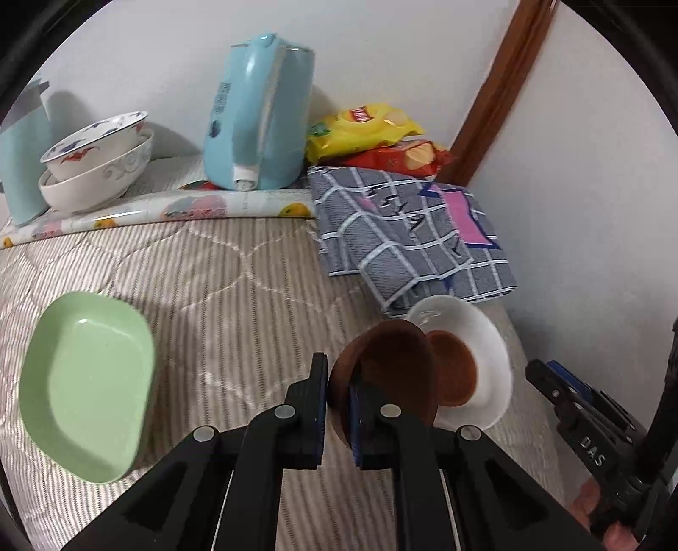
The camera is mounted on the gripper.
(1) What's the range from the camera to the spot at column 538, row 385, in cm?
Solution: 13.8 cm
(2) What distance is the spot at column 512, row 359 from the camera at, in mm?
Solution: 278 mm
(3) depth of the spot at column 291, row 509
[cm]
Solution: 13.9 cm
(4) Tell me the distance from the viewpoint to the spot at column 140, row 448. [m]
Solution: 0.109 m
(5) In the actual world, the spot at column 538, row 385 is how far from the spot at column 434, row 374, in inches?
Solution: 4.0 in
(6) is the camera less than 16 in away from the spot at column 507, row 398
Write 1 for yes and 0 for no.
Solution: 1
